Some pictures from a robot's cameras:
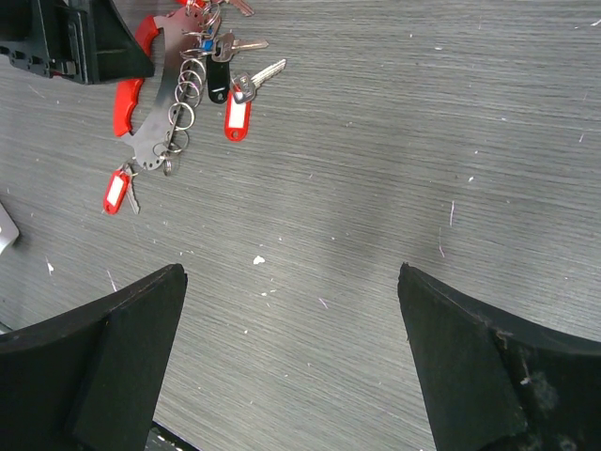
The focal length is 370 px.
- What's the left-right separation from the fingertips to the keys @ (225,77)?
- 5.7 cm to the left or so.
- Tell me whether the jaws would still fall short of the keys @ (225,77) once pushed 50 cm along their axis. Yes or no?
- no
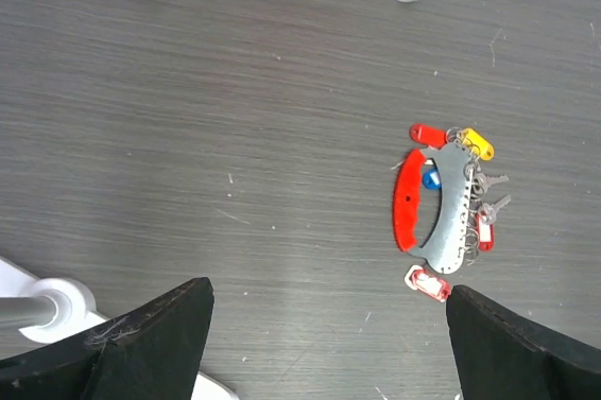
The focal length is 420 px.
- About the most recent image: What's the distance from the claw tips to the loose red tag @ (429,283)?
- It's 33.1 cm.
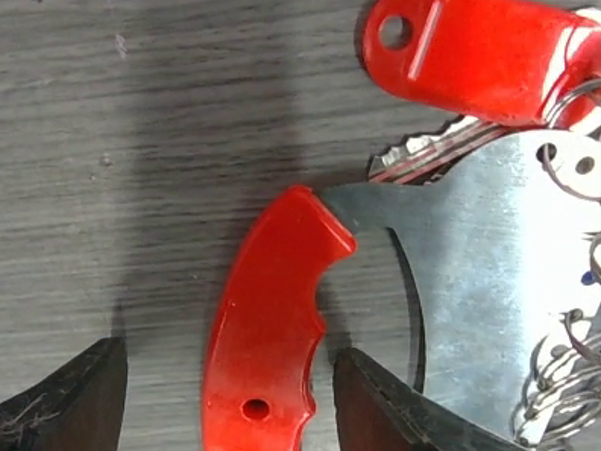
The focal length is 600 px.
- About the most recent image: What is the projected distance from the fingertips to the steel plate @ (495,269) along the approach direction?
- 0.6 cm forward.
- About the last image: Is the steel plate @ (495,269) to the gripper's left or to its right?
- Going by the photo, right.
